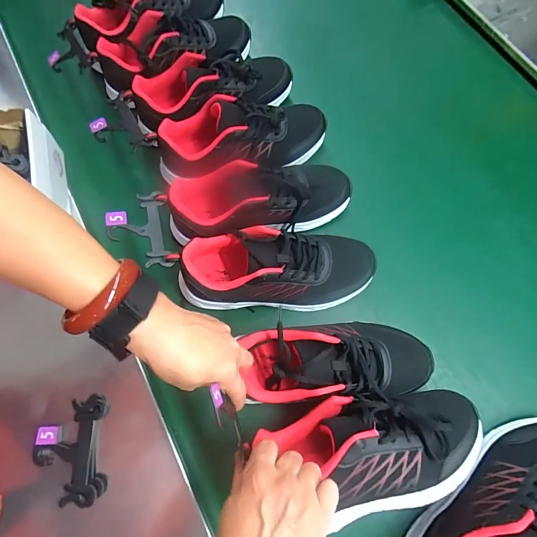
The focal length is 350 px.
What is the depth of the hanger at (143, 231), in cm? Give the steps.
Edges: (137, 195), (154, 265)
True size across the line of sight ≈ 8.6 cm
Size in the image = √((154 − 137)² + (265 − 195)²) = 72 px
Depth = focal length × true size / size in the image = 350 × 8.6 / 72 = 41.8 cm
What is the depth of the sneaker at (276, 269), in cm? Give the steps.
Edges: (179, 266), (375, 272)
True size across the line of sight ≈ 25.0 cm
Size in the image = √((375 − 179)² + (272 − 266)²) = 196 px
Depth = focal length × true size / size in the image = 350 × 25.0 / 196 = 44.6 cm
